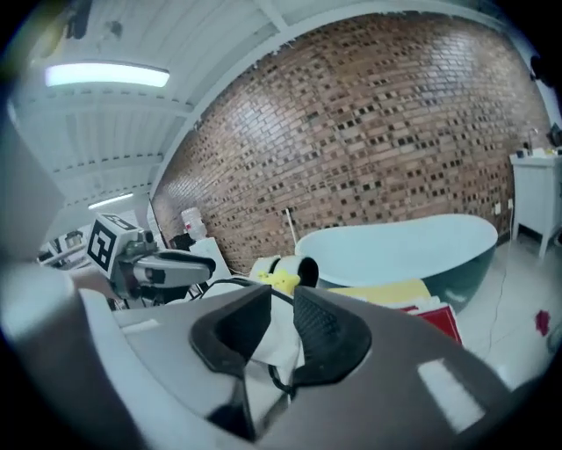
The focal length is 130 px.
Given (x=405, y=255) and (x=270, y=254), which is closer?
(x=405, y=255)

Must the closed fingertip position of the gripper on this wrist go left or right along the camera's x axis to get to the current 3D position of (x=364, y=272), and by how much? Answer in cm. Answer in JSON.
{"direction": "right", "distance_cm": 56.4}

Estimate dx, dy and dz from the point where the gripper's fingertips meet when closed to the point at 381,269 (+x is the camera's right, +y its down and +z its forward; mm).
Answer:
(660, 268, 637)

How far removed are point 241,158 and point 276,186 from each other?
0.49 m

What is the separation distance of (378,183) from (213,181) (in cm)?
173.6

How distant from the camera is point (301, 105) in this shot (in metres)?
0.87

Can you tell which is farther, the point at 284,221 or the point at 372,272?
the point at 284,221

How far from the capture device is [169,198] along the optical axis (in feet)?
7.50

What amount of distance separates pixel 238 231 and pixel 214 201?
524mm

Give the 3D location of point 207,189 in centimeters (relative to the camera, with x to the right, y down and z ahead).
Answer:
(-102.5, -43.2, 161.7)

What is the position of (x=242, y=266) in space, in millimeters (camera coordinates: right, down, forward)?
(-576, 634, 1761)

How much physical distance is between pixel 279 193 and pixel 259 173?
11.24 inches

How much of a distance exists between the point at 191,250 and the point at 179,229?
133.3cm

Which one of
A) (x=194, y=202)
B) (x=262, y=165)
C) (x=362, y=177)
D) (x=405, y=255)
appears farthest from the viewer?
(x=194, y=202)

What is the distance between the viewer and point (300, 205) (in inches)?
44.76

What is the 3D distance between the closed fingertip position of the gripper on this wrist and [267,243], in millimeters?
1350

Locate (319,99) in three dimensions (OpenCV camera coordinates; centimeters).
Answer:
(27.5, -94.9, 80.1)

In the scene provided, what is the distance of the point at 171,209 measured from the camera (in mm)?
2379

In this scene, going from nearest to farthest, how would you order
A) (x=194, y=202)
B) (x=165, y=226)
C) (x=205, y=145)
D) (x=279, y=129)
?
1. (x=279, y=129)
2. (x=205, y=145)
3. (x=194, y=202)
4. (x=165, y=226)

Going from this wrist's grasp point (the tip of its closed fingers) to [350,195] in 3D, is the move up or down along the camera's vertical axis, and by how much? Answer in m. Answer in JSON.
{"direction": "up", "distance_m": 0.251}

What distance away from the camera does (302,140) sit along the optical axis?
963 millimetres

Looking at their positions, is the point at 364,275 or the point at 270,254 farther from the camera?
the point at 270,254

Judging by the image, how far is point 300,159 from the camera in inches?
40.14

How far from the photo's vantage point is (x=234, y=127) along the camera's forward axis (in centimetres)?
117.7

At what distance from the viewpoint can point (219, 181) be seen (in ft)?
4.85

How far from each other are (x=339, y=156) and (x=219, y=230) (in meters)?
1.68

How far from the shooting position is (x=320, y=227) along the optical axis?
1.12 m
